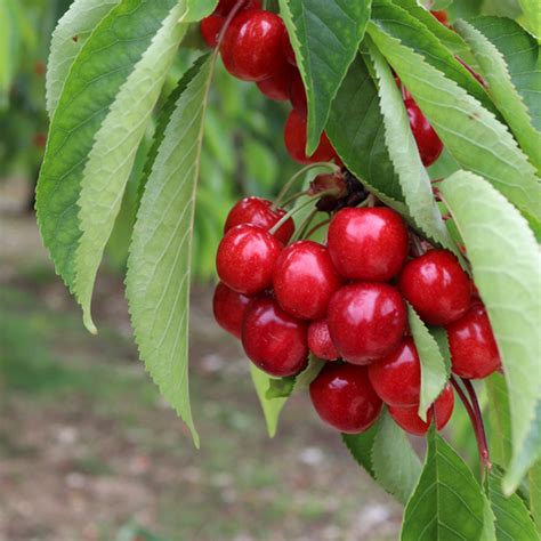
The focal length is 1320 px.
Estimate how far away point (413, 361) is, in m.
0.380
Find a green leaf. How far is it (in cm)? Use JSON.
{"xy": [170, 244], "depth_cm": 40.8}
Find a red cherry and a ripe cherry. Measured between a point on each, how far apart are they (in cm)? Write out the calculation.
Red cherry: pixel (366, 321), depth ≈ 37.0 cm
Ripe cherry: pixel (368, 243), depth ≈ 37.1 cm
Difference in the image plane ≈ 2.2 cm
Depth difference = 37.1 − 37.0 = 0.1 cm
Distance = √(difference in the image plane² + depth difference²) = √(2.2² + 0.1²) = 2.2 cm
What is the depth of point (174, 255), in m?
0.412
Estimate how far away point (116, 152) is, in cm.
37.4
